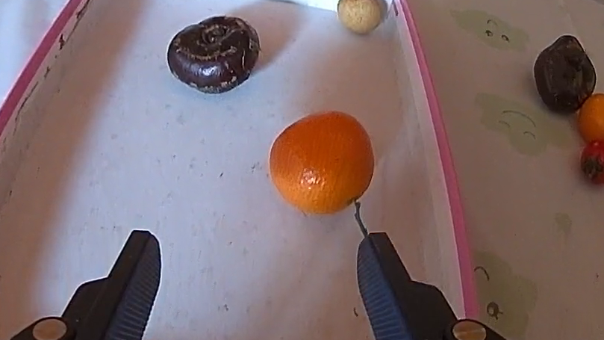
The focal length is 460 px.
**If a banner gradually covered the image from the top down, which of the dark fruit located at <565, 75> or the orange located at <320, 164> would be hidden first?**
the dark fruit

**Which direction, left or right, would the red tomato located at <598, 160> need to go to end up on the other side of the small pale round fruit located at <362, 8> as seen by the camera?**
left

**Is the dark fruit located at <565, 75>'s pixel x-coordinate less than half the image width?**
no

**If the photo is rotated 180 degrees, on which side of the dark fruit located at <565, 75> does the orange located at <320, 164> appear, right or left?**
right

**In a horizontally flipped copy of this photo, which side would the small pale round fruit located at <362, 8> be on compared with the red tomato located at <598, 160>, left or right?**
right

